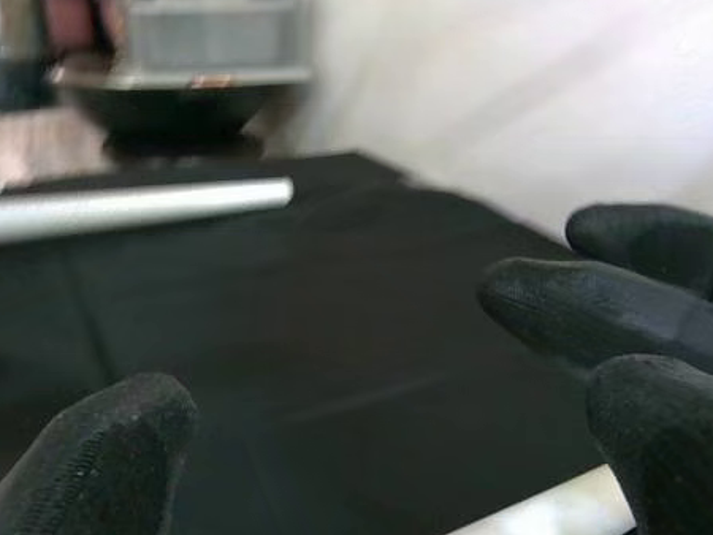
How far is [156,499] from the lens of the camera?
0.080m

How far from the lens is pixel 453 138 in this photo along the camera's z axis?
0.872 m

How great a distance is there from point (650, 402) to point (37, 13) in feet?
4.302

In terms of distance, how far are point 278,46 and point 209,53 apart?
0.106m

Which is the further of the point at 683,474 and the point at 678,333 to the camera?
the point at 678,333

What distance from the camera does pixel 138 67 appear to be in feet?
3.158

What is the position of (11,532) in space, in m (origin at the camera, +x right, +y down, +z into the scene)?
(-0.033, 0.025, 0.061)

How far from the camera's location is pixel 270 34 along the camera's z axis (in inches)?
39.82

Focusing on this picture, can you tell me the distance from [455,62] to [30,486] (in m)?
0.852

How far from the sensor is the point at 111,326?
1.402ft

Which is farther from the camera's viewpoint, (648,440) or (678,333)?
(678,333)

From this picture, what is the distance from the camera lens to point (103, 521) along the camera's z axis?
69 millimetres

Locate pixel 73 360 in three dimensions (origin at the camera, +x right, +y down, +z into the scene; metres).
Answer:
(-0.168, 0.056, 0.388)

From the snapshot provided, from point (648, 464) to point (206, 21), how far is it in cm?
99.9

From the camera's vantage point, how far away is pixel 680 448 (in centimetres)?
7.5

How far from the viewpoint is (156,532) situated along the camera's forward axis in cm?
7.9

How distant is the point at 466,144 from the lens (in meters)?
0.857

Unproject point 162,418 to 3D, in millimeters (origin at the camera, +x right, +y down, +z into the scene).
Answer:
(-26, 20, 87)

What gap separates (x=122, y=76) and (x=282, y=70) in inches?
9.42

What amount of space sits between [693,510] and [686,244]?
0.508ft
